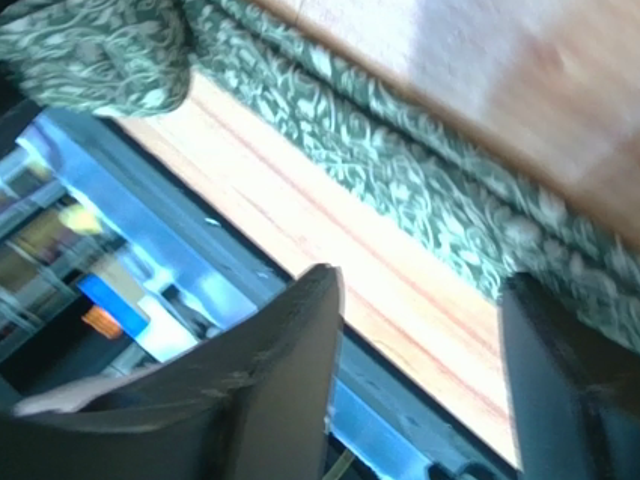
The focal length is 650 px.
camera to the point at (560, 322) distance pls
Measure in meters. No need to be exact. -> Somewhere near 0.10m.
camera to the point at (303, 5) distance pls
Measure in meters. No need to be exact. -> Somewhere near 0.14m.
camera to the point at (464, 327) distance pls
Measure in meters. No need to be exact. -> Somewhere near 0.21m.
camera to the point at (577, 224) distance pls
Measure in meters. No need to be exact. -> Somewhere near 0.12m.
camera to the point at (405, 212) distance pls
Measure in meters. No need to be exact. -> Somewhere near 0.16m.
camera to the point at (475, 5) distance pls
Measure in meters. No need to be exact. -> Somewhere near 0.10m.
